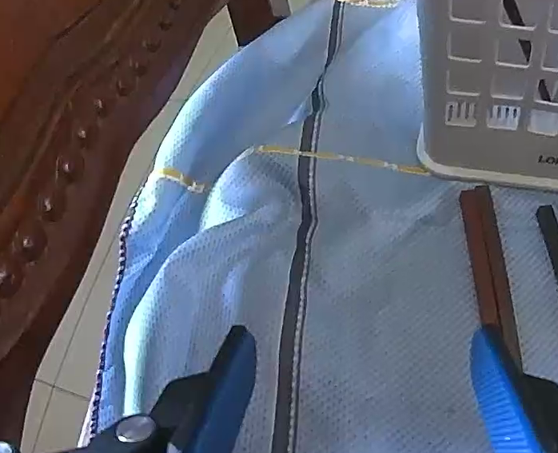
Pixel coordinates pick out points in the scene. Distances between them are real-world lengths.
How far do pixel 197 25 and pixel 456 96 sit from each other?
12.2 centimetres

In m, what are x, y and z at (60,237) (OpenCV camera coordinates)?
(-0.069, 0.004, 0.144)

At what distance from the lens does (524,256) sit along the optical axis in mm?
188

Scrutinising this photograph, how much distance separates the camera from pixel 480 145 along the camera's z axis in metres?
0.20

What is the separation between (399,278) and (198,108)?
135 millimetres

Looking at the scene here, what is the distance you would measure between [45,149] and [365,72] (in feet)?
0.60

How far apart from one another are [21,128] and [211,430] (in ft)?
0.34

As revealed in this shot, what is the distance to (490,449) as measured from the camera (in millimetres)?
147

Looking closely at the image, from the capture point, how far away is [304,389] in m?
0.17

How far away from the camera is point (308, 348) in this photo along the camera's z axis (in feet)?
0.60

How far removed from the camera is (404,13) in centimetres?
28.8

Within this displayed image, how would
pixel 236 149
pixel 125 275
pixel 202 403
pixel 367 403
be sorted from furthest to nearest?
pixel 236 149, pixel 125 275, pixel 367 403, pixel 202 403

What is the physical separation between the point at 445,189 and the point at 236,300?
104 mm

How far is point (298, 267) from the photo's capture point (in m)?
0.21

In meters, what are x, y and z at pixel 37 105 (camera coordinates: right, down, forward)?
(-0.077, -0.037, 0.138)

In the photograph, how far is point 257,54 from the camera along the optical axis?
0.893 ft

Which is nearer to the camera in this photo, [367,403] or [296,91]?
[367,403]

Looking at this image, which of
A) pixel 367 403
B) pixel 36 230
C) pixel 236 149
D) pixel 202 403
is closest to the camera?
pixel 202 403

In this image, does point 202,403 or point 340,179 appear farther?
point 340,179

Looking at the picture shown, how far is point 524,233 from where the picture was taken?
194mm

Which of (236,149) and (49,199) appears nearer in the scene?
(49,199)

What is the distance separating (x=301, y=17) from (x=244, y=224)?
0.15 metres

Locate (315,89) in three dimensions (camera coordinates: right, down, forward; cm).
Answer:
(1.9, -7.5, 26.3)
